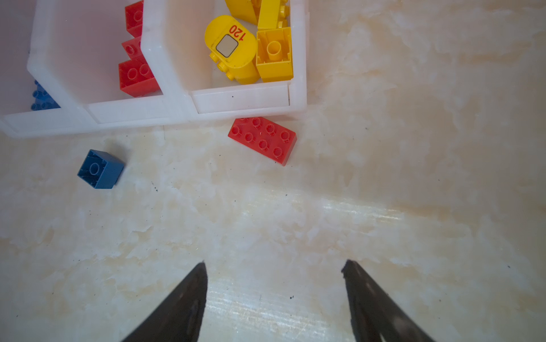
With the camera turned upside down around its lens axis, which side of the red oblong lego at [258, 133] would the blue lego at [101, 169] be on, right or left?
right

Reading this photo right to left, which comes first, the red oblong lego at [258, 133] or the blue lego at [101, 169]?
the red oblong lego

